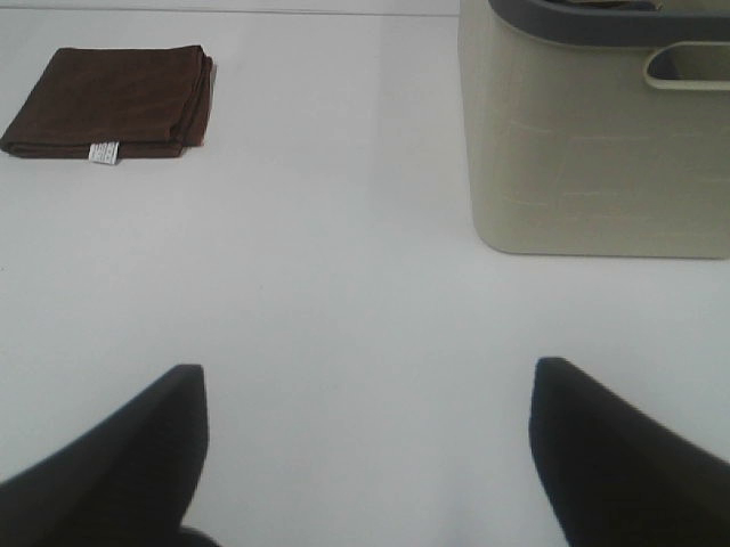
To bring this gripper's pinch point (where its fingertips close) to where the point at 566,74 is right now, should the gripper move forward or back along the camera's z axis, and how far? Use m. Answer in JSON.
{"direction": "forward", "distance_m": 0.198}

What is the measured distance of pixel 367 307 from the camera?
43.1cm

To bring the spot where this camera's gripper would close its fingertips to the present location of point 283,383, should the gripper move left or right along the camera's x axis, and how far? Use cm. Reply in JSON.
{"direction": "left", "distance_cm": 5.7}

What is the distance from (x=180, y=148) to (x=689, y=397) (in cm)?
45.9

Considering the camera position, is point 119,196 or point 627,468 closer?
point 627,468

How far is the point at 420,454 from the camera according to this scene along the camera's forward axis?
0.364 m

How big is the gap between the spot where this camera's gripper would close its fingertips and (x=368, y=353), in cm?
29.0

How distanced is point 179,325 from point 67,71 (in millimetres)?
332

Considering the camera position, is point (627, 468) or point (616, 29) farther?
point (616, 29)

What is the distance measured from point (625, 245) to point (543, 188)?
9.7 cm

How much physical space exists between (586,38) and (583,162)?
3.67 inches

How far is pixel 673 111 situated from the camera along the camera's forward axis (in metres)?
0.332

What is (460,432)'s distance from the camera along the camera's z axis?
0.372 m

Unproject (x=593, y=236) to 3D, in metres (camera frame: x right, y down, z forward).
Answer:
(0.171, -0.013, 0.429)

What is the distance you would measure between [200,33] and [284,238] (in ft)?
1.085

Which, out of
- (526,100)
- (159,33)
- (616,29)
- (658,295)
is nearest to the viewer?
(616,29)

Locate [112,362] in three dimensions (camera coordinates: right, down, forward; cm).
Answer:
(-17.9, 7.7, 40.6)

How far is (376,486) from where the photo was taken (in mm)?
353

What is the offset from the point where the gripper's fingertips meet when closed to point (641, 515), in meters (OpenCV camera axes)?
(0.038, 0.005, -0.041)

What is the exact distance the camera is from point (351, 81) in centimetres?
60.4

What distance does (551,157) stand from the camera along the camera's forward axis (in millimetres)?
368

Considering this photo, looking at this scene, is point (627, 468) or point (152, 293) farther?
point (152, 293)

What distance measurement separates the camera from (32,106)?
55.4cm

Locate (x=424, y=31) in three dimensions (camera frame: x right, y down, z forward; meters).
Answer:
(0.068, -0.256, 0.659)

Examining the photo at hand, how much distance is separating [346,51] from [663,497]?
622 mm

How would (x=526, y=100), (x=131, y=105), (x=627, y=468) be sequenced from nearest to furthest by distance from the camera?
1. (x=627, y=468)
2. (x=526, y=100)
3. (x=131, y=105)

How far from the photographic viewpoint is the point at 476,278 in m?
0.446
